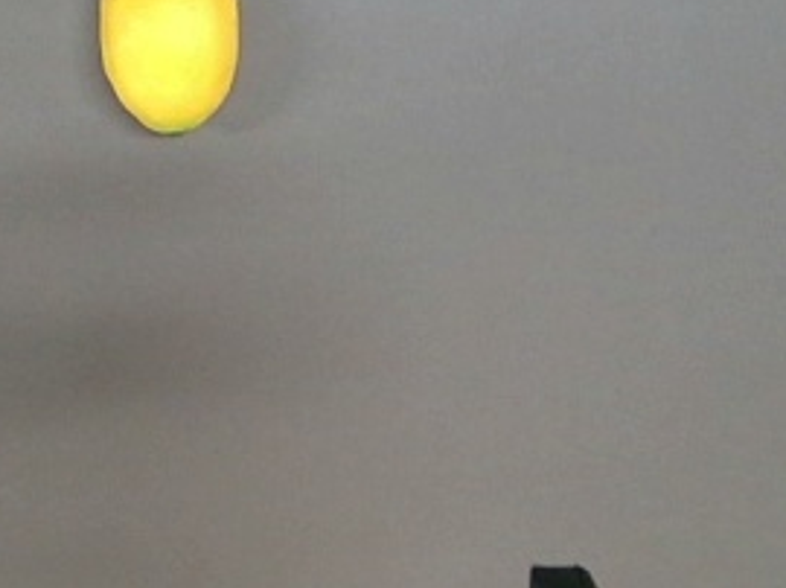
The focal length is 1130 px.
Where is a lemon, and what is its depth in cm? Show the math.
Location: (170, 1)
Opposite edges: (100, 32), (237, 32)
Size in pixels = 237 - 100 = 137 px
Real size ≈ 6.0 cm
Depth = focal length × real size / size in pixels = 1130 × 6.0 / 137 = 49.5 cm
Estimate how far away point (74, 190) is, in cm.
56.0
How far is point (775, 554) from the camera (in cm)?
58.0
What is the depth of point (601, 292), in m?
0.562
